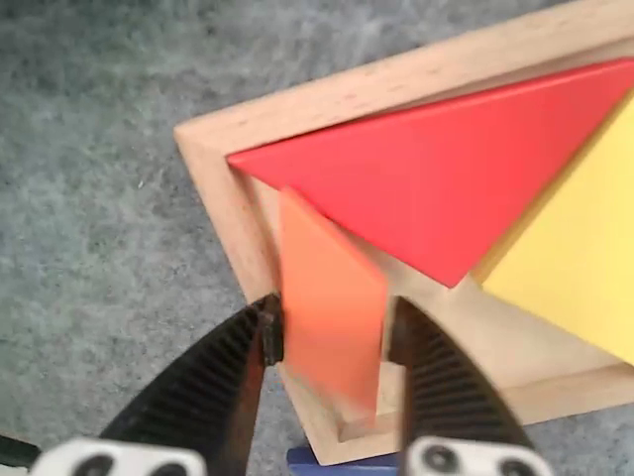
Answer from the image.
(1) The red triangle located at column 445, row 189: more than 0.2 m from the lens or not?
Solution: nope
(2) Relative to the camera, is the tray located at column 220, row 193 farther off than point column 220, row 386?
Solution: yep
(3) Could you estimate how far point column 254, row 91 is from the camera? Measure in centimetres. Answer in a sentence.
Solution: Looking through the camera, point column 254, row 91 is about 10.8 cm away.
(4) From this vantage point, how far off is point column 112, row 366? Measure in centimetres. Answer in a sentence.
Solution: Point column 112, row 366 is at a depth of 14.0 cm.
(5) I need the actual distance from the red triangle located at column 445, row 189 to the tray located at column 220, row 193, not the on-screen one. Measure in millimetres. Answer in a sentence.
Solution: The red triangle located at column 445, row 189 and the tray located at column 220, row 193 sit about 56 mm from each other.
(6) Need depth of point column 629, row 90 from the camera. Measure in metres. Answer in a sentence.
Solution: The camera is separated from point column 629, row 90 by 0.103 m.
